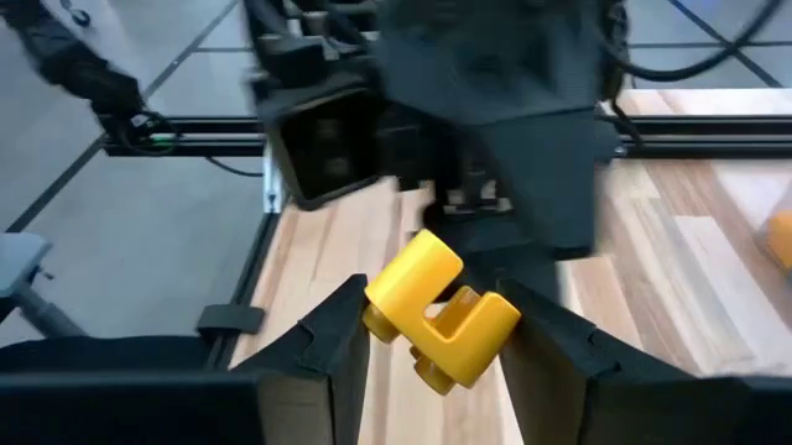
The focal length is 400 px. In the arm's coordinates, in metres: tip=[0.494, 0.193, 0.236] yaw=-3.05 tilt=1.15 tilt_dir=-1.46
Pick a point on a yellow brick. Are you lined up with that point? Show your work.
Yellow brick: at (438, 319)
Going straight down, the gripper lands: below the picture
Offset right in the picture ≈ -0.001 m
Offset up in the picture ≈ -0.017 m (as if seen from straight overhead; perspective puts the point's pixel above the landing spot)
Picture right, in the arm's axes = (cos(yaw), sin(yaw)) = (cos(-3.05), sin(-3.05)) = (-0.996, -0.091)
Picture up, in the arm's axes = (-sin(yaw), cos(yaw)) = (0.091, -0.996)
Move = offset right · picture right + offset up · picture up = -0.001 · (-0.996, -0.091) + (-0.017) · (0.091, -0.996) = (-0.001, 0.017) m
New position = tip + move = (0.494, 0.193) + (-0.001, 0.017) = (0.493, 0.210) m
Length of the move = √((-0.001)² + 0.017²) = 0.017 m
Lined up (within 0.02 m)? 0.017 < 0.02, so yes
